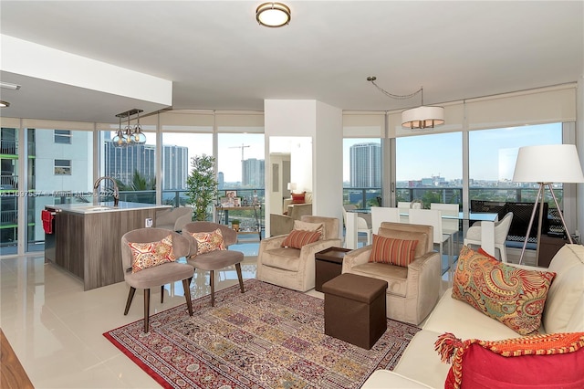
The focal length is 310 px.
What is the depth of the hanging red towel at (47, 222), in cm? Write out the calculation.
Opposite edges: (48, 210), (45, 234)
Real span ≈ 36.6 cm
Apparent span = √((48 - 45)² + (234 - 210)²) = 24 px
Distance from the camera = focal length × real span / apparent span = 310 × 36.6 / 24 = 472.8 cm
